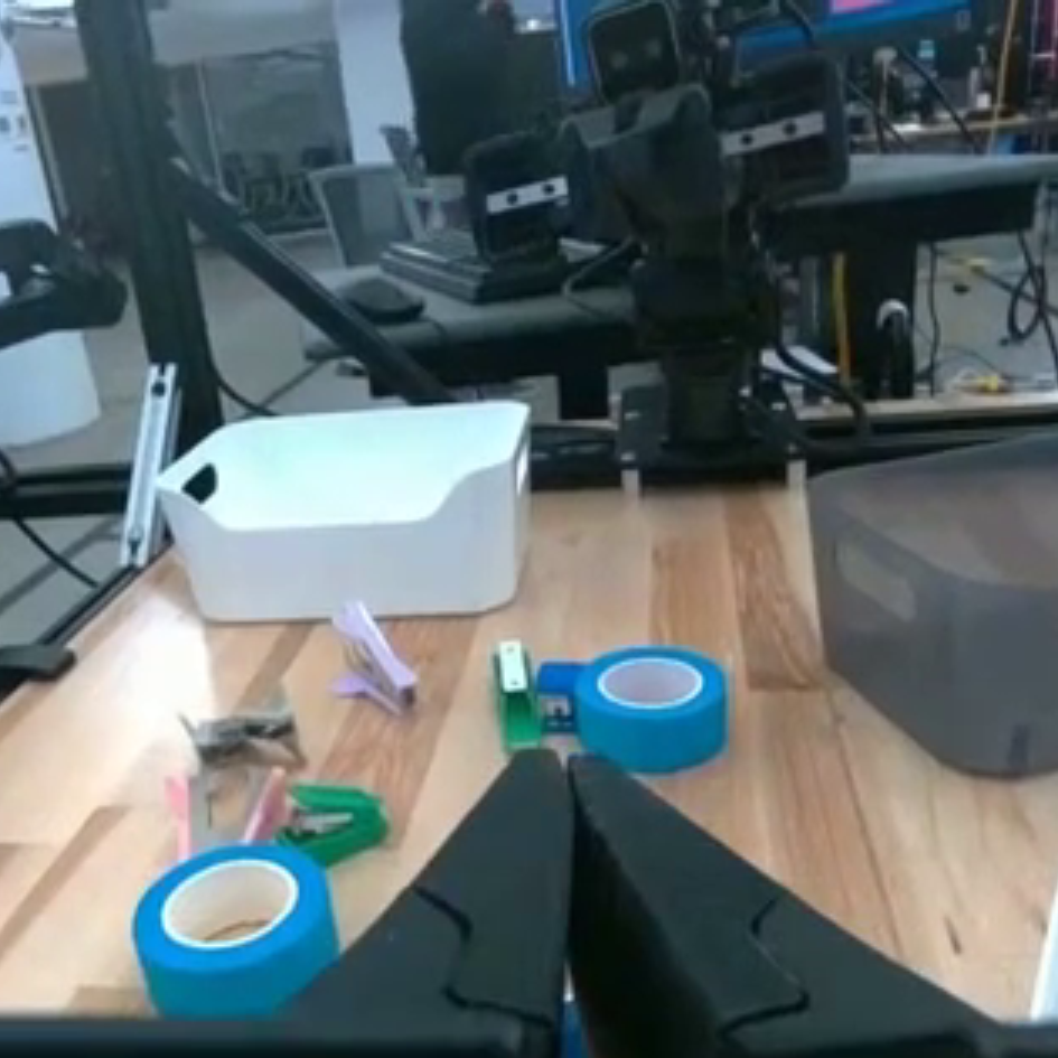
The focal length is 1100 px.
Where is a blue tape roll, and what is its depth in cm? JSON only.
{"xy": [233, 921], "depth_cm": 34.5}
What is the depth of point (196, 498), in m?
0.641
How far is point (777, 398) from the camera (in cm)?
75.4
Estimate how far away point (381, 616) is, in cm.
59.4
